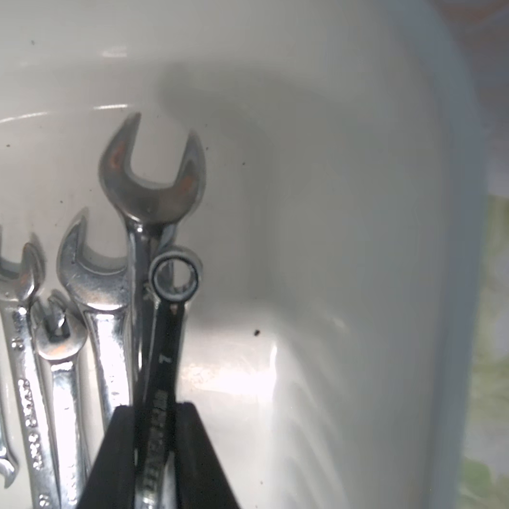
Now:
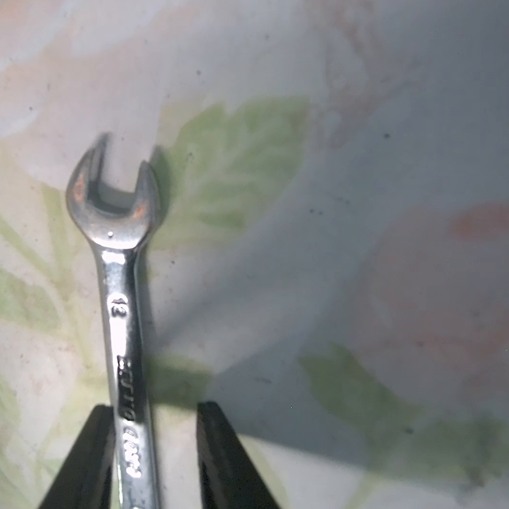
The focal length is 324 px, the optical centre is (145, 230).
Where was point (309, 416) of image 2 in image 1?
out of view
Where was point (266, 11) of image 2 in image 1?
out of view
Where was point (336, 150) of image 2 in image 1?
out of view
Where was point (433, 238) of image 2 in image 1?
out of view
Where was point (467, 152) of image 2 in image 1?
out of view
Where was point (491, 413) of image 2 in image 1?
out of view
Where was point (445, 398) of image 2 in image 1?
out of view
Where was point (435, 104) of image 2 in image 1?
out of view
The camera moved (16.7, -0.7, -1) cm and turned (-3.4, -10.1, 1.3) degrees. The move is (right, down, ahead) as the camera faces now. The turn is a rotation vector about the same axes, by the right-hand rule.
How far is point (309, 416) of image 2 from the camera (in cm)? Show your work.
Same point in image 1: out of view, so can't triangulate
Estimated depth ≈ 9.0 cm
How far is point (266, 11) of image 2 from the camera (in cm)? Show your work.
Same point in image 1: out of view, so can't triangulate
Estimated depth ≈ 7.3 cm
